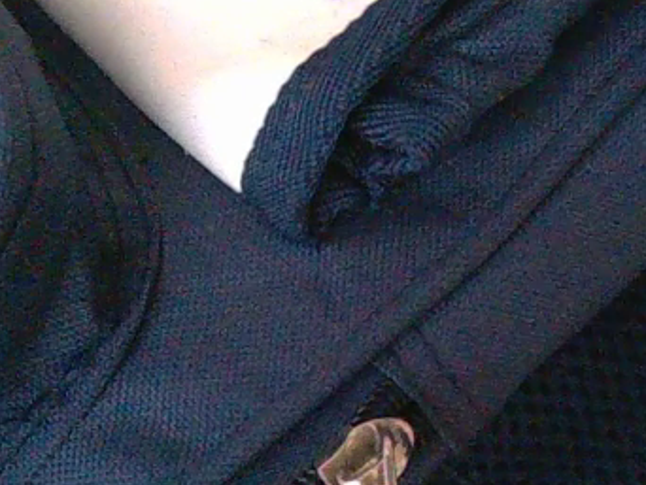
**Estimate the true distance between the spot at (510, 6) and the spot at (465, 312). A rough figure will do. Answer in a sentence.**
The distance of the spot at (510, 6) from the spot at (465, 312) is about 4 cm.

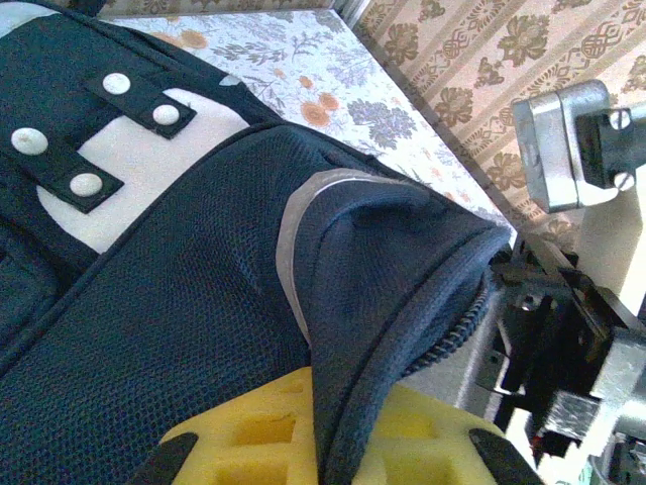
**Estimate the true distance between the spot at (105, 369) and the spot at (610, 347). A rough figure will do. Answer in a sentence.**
The distance of the spot at (105, 369) from the spot at (610, 347) is about 16 cm.

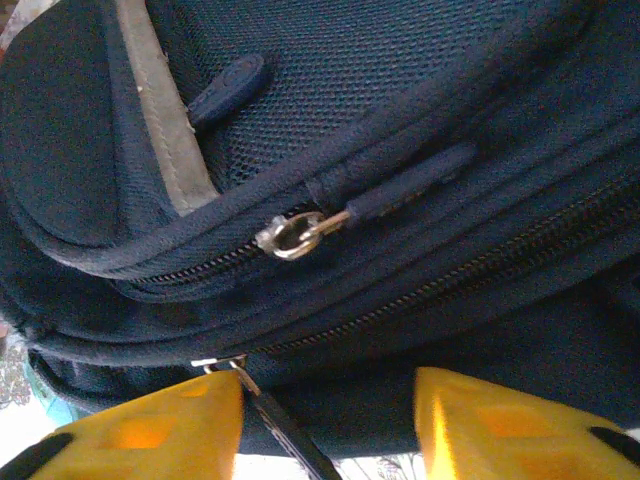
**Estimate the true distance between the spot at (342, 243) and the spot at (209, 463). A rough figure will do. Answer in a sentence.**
The distance of the spot at (342, 243) from the spot at (209, 463) is about 5 cm.

